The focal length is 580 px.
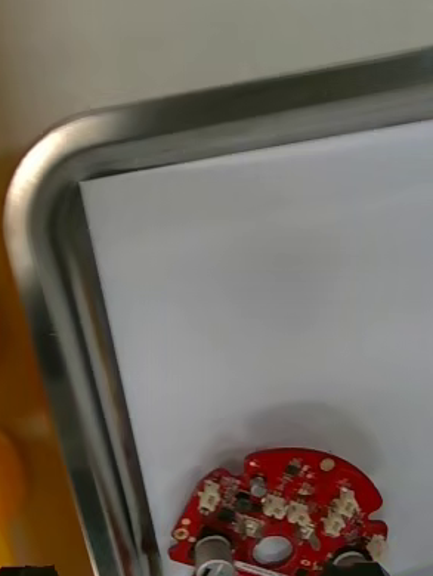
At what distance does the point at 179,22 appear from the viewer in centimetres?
21.9

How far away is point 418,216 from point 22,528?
0.695ft

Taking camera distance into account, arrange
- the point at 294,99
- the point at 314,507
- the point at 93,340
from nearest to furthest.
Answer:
the point at 294,99
the point at 93,340
the point at 314,507

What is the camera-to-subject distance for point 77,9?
8.33 inches

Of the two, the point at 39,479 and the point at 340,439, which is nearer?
the point at 39,479

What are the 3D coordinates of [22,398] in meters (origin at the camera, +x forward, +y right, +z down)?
(0.229, -0.078, 0.044)

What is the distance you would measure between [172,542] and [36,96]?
191 millimetres

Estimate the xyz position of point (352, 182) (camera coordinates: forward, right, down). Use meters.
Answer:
(0.238, 0.055, -0.042)

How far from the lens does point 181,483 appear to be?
245 millimetres

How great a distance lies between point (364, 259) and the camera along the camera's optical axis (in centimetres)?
24.4

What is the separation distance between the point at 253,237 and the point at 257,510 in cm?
11.5

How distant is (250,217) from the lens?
232 mm

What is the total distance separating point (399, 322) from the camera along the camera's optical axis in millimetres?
252

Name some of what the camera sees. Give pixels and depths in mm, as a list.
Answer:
- circuit board (277,522): 245 mm

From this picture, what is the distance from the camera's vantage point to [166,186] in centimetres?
22.4

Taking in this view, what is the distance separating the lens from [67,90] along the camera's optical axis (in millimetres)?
215

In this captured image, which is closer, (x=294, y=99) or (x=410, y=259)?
(x=294, y=99)
